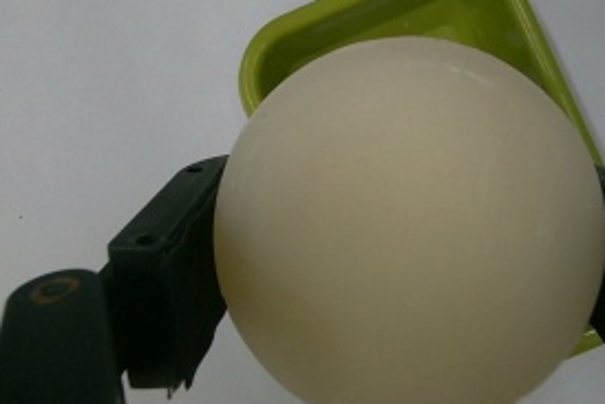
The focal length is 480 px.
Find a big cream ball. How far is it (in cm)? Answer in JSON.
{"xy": [411, 213], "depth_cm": 6.8}
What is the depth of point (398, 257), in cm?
6.8
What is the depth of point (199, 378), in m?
0.18
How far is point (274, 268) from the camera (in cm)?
7.2
